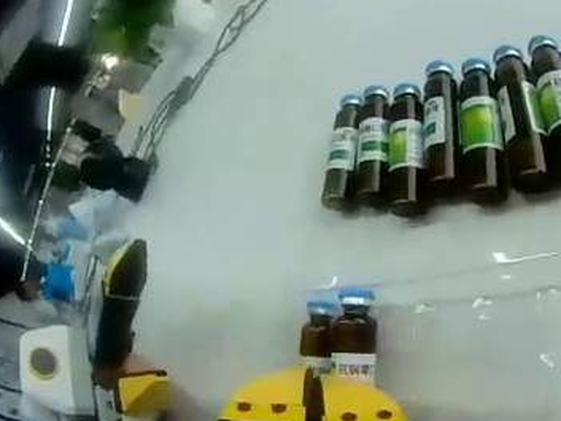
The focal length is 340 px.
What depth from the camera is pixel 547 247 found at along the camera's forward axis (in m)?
0.092

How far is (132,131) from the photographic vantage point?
42.93 inches

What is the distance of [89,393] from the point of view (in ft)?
0.664

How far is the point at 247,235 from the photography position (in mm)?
251

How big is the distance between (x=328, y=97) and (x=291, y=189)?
72 millimetres

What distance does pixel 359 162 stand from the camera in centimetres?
15.8

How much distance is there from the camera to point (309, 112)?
9.55 inches

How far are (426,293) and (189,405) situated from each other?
0.226 meters

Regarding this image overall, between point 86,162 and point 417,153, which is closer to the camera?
point 417,153

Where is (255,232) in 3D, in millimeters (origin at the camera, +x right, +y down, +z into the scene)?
(-19, 16, 244)

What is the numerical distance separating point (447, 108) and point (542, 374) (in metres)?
0.114

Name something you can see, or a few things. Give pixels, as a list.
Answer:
- clear plastic box (530, 343)

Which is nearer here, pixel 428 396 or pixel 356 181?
pixel 428 396

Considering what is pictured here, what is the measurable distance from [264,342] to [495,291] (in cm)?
13.9

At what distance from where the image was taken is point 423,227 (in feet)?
0.455

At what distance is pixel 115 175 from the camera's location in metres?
0.557

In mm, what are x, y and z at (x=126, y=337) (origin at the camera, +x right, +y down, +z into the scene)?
(-123, 97, 230)
